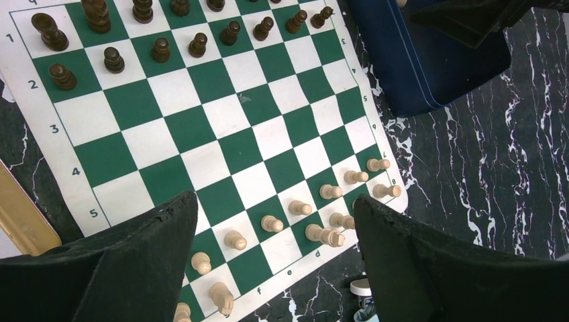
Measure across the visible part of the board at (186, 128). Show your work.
Real size ≈ 33.2 cm
Endpoints: (61, 190), (352, 48)
Apparent size = √((352 − 61)² + (190 − 48)²) = 324 px
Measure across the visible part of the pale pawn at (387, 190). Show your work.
Real size ≈ 3.3 cm
Endpoints: (372, 190), (401, 190)
Apparent size = 401 − 372 = 29 px
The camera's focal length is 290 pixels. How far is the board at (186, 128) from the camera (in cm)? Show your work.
Depth = focal length × real size / apparent size = 290 × 33.2 / 324 = 29.7 cm
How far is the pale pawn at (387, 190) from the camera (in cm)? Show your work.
Depth = focal length × real size / apparent size = 290 × 3.3 / 29 = 33.0 cm
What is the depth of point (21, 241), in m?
0.174
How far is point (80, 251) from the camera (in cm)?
7.2
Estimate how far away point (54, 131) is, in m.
0.227
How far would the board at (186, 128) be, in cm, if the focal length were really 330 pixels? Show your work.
Depth = focal length × real size / apparent size = 330 × 33.2 / 324 = 33.8 cm
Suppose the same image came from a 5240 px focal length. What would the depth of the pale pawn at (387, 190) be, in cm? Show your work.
Depth = focal length × real size / apparent size = 5240 × 3.3 / 29 = 596.3 cm
